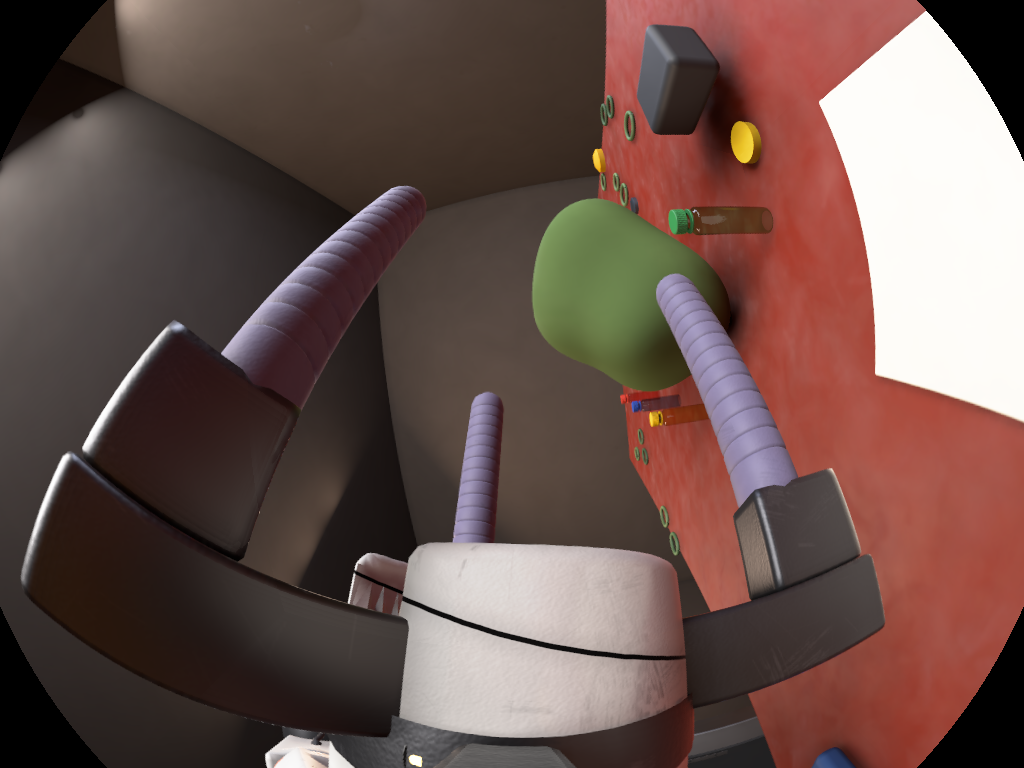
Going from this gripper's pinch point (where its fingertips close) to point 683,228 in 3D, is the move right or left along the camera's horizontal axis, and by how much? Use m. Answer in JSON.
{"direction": "right", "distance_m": 0.118}

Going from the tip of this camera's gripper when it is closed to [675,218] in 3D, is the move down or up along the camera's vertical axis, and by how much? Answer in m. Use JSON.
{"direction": "up", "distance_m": 0.084}

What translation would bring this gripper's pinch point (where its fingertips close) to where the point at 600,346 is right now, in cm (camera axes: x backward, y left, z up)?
(-18.5, -8.2, 0.3)

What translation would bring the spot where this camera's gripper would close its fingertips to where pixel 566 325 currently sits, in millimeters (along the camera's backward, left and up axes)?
(-203, -51, 27)

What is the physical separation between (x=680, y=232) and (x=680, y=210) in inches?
0.66

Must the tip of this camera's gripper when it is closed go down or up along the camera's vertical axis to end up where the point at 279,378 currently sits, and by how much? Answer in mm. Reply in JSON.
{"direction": "down", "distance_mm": 33}

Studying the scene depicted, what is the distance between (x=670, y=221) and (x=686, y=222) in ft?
0.05

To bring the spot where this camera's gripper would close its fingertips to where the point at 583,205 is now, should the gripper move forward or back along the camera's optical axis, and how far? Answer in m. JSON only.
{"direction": "forward", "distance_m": 0.143}

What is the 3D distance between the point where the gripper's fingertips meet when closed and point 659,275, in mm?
176

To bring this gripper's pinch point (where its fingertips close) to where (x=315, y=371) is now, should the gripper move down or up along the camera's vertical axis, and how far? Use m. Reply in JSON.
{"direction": "down", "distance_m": 0.031}

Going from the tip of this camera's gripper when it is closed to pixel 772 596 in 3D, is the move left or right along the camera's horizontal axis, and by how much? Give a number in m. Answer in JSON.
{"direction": "right", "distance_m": 0.041}

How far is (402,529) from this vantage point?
266.9 cm

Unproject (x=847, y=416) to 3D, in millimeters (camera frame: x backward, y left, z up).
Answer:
(-136, -212, -21)

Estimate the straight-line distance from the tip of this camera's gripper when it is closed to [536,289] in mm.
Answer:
230

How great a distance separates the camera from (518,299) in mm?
2576

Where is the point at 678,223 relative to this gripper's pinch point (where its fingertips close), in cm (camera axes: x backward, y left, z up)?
(-6.3, -11.3, 8.0)

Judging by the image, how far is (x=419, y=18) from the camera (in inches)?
30.96

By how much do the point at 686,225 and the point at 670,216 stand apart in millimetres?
16

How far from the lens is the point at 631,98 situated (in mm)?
390

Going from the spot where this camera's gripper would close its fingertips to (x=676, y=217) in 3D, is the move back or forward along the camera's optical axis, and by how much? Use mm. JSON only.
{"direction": "forward", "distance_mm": 62}
